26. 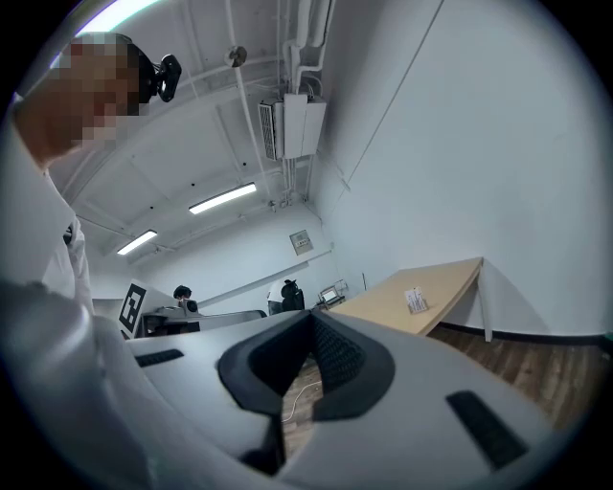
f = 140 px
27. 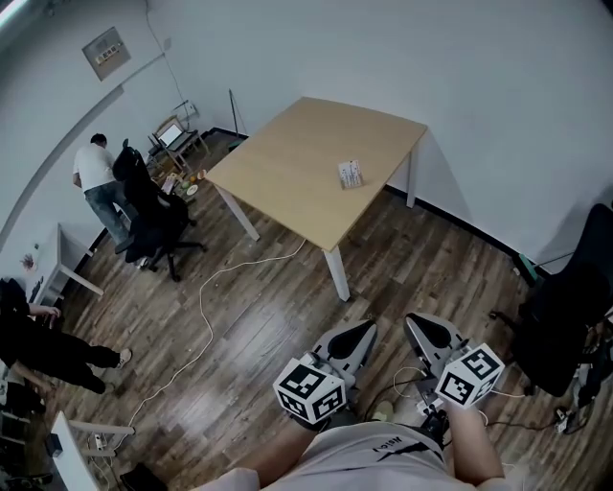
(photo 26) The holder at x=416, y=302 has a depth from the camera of 0.65 m.
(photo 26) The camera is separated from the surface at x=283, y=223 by 3.65 m.
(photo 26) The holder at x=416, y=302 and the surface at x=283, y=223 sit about 3.36 m from each other.
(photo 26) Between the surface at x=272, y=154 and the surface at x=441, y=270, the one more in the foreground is the surface at x=441, y=270.
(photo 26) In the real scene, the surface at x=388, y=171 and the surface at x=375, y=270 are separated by 1.50 m, point to point.
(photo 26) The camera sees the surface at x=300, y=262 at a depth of 3.50 m.
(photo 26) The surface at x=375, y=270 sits 2.16 m from the camera.
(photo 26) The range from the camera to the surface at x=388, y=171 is 1.23 m.
